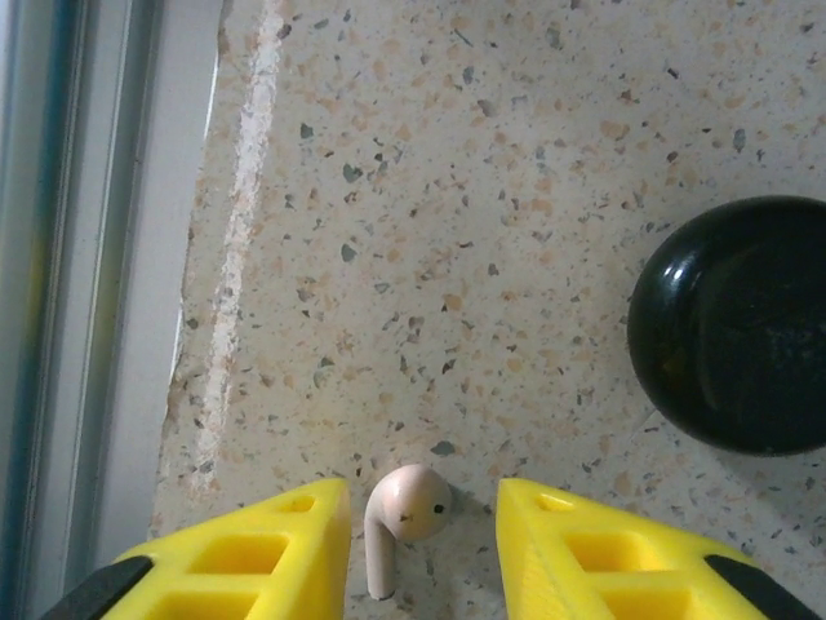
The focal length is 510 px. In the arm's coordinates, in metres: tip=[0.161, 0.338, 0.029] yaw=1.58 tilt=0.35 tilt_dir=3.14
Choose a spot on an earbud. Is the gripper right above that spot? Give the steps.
Earbud: pixel (408, 504)
Going straight down, the gripper lands at: (421, 470)
Offset right in the image: about -0.003 m
Offset up in the image: about -0.005 m
Image right, in the arm's axes = (cos(yaw), sin(yaw)) = (cos(1.58), sin(1.58)) = (-0.009, 1.000)
Image up, in the arm's axes = (-sin(yaw), cos(yaw)) = (-1.000, -0.009)
Move = offset right * image right + offset up * image up = -0.003 * (-0.009, 1.000) + (-0.005) * (-1.000, -0.009) = (0.005, -0.003) m
Goal = tip + move = (0.161, 0.338) + (0.005, -0.003) = (0.166, 0.335) m
Length of the move = sqrt(0.005^2 + (-0.003)^2) = 0.006 m
Lined up (within 0.02 m)? 0.006 < 0.02, so yes
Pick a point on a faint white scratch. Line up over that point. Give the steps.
Faint white scratch: pixel (256, 113)
Going straight down, the gripper lands at: (421, 470)
Offset right in the image: about -0.034 m
Offset up in the image: about 0.076 m
Image right, in the arm's axes = (cos(yaw), sin(yaw)) = (cos(1.58), sin(1.58)) = (-0.009, 1.000)
Image up, in the arm's axes = (-sin(yaw), cos(yaw)) = (-1.000, -0.009)
Move = offset right * image right + offset up * image up = -0.034 * (-0.009, 1.000) + 0.076 * (-1.000, -0.009) = (-0.076, -0.035) m
Goal = tip + move = (0.161, 0.338) + (-0.076, -0.035) = (0.085, 0.303) m
Length of the move = sqrt((-0.076)^2 + (-0.035)^2) = 0.084 m
Already lined up (within 0.02 m)? 0.084 >= 0.02, so no
